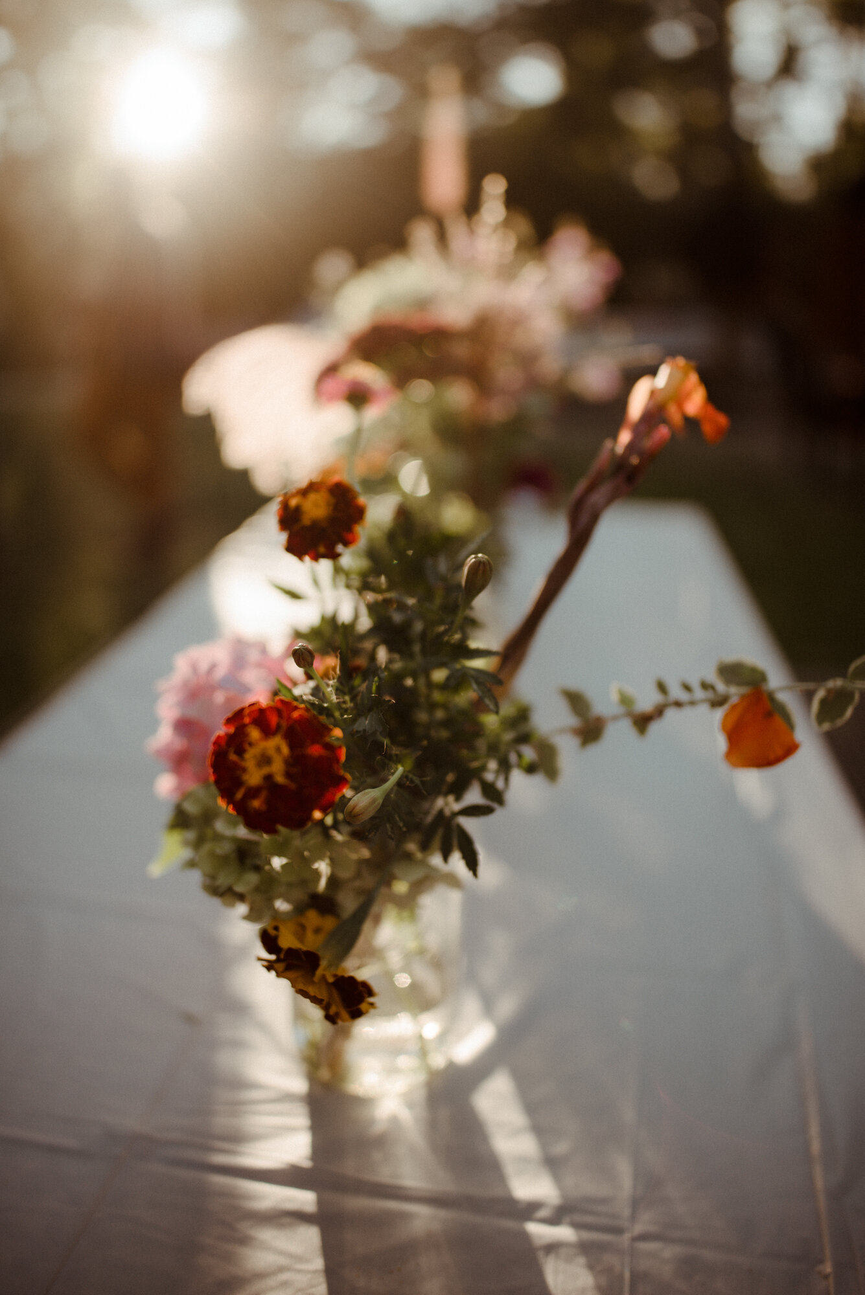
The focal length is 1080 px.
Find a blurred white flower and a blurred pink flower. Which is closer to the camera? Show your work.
Blurred white flower: pixel (269, 403), depth ≈ 72.0 cm
Blurred pink flower: pixel (207, 704), depth ≈ 44.4 cm
Depths: 44.4 < 72.0
Answer: blurred pink flower
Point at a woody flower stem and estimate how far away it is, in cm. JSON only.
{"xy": [592, 505], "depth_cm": 44.2}
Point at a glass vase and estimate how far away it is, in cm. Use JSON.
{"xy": [400, 1001], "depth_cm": 51.8}
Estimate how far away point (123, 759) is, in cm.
77.2
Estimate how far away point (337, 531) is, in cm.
41.3
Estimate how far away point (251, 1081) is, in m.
0.515
